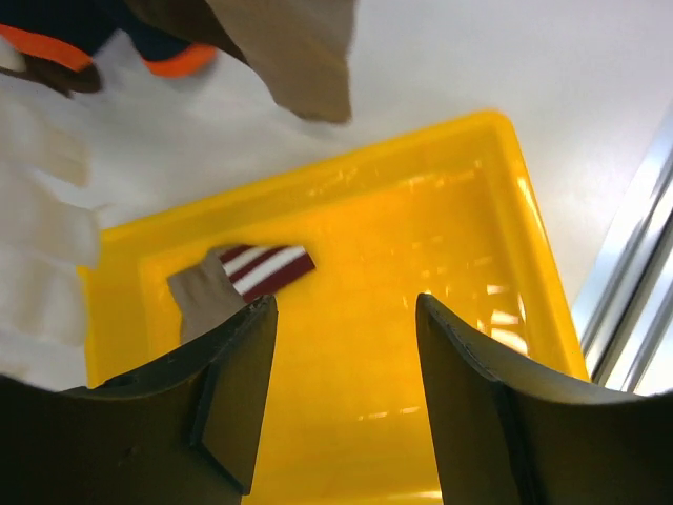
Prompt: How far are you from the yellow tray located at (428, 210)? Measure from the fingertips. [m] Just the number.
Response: 0.199

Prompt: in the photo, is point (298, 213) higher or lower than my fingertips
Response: higher

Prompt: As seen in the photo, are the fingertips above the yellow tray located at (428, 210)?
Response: no

